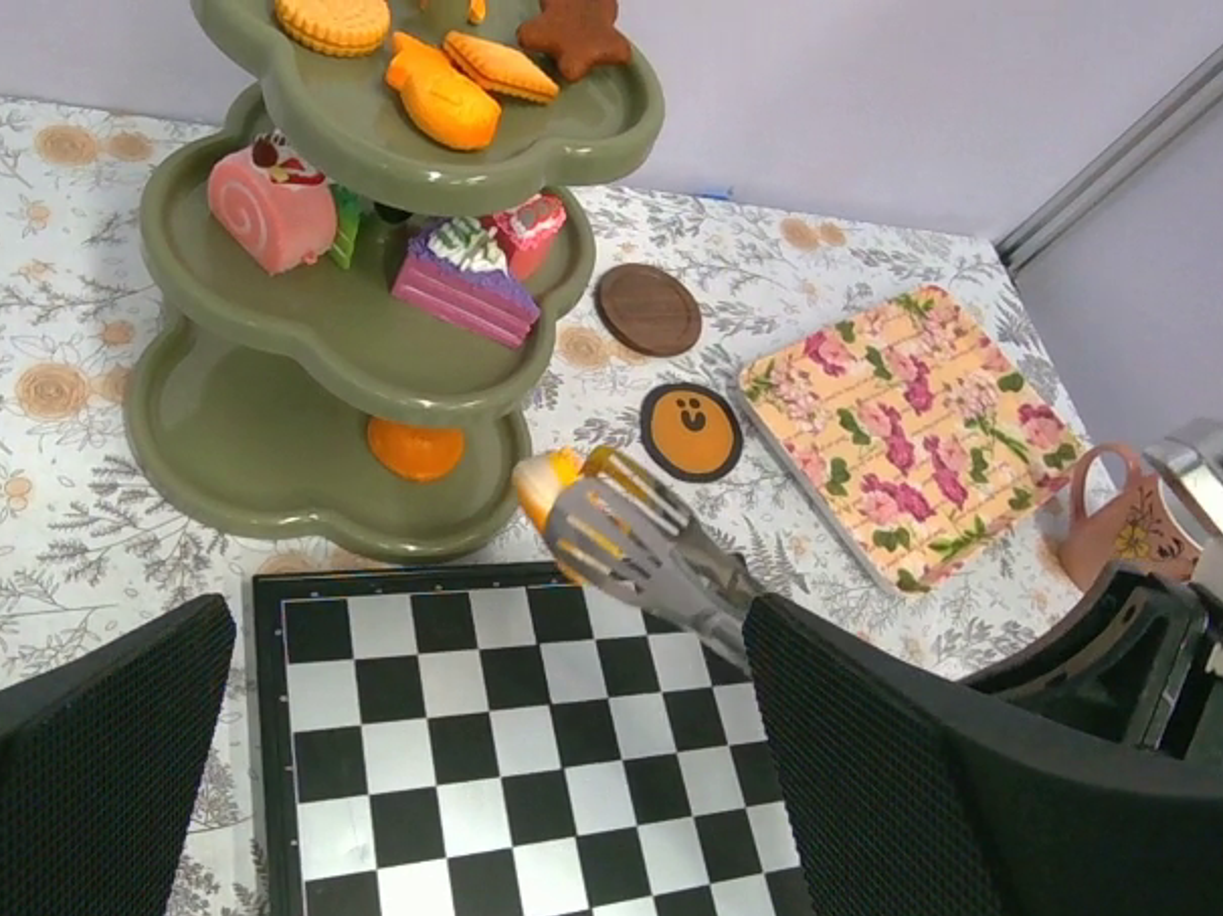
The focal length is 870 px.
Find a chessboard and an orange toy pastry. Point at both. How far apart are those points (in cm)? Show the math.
Chessboard: at (528, 817), depth ≈ 45.3 cm
Orange toy pastry: at (449, 106), depth ≈ 33.3 cm
Difference in the image plane ≈ 32.0 cm
Depth difference = 45.3 − 33.3 = 12.0 cm
Total distance = √(difference in the image plane² + depth difference²) = √(32.0² + 12.0²) = 34.2 cm
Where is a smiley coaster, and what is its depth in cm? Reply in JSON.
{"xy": [694, 439], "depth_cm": 63.7}
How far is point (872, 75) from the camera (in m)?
0.69
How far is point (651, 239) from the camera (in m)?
0.73
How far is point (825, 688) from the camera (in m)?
0.12
